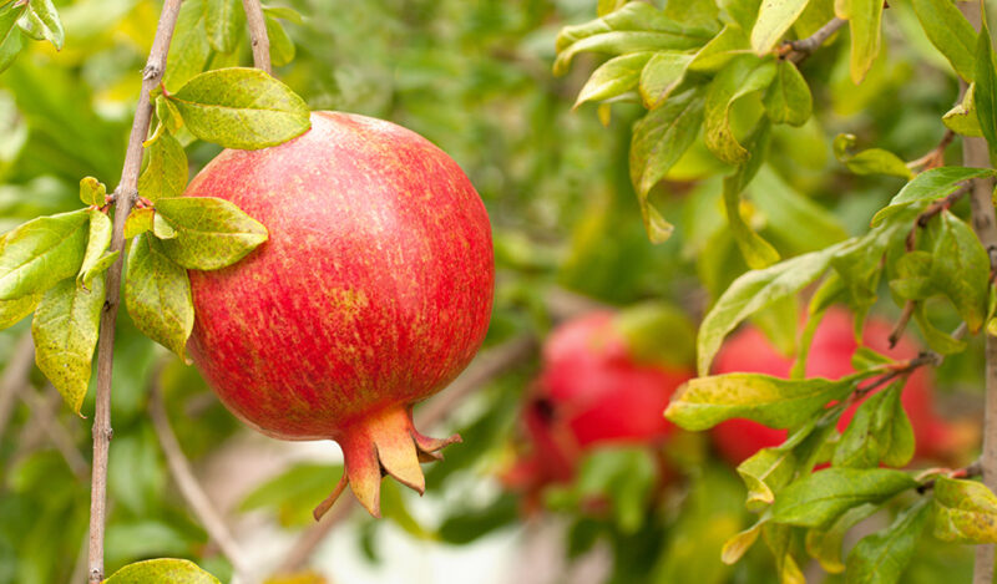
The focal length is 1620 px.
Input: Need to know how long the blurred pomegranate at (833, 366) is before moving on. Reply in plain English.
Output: Best guess, 12.4 centimeters.
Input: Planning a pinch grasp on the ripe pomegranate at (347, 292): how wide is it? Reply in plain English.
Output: About 7.5 centimeters.
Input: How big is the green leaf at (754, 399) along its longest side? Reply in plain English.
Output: Roughly 6.0 centimeters at its longest.
